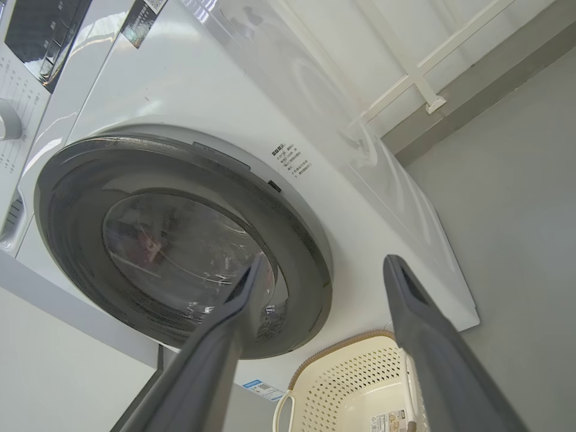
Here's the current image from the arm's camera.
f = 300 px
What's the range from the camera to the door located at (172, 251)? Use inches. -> About 23.7 inches.
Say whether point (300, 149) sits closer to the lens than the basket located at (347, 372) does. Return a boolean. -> true
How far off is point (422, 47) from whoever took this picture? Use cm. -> About 96.5 centimetres from the camera.
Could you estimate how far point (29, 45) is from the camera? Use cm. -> Roughly 35.6 centimetres from the viewpoint.
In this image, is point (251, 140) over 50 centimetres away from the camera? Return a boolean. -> false
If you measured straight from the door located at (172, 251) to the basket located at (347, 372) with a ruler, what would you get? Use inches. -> Best guess: 17.0 inches.
